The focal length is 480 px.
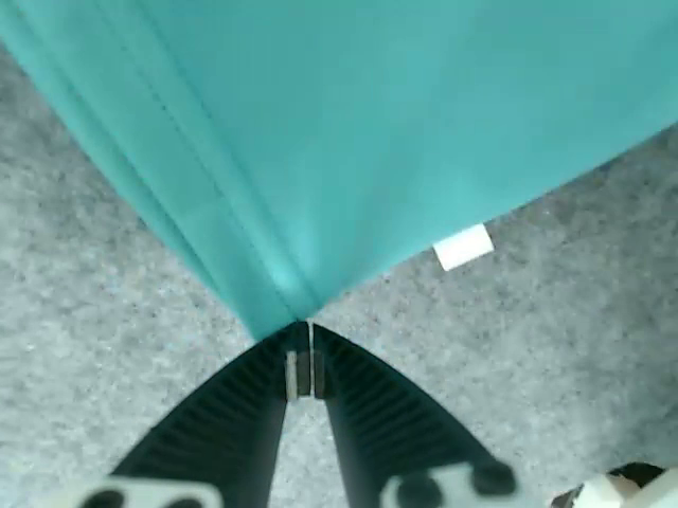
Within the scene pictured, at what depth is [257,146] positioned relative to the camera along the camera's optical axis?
5.62 inches

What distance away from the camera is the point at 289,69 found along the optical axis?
0.451 feet

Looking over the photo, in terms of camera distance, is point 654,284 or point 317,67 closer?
point 317,67

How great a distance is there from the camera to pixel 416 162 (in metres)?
0.151

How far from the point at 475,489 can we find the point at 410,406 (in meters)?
0.025

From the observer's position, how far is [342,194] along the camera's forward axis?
0.496 ft

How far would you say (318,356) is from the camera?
12.1cm

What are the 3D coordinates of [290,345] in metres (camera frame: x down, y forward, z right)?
(0.024, 0.121, -0.010)

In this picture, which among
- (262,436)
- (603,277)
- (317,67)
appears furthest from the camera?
(603,277)

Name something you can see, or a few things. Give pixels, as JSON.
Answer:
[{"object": "small white tag", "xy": [464, 247]}]

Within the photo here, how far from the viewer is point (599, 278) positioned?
0.194 meters

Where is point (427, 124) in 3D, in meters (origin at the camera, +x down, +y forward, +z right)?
(-0.038, 0.147, 0.030)

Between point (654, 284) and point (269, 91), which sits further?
point (654, 284)

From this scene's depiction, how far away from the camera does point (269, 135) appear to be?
0.467ft

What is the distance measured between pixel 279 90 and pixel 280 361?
0.076 meters

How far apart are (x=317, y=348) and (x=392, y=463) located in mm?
42

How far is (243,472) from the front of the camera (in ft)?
0.273
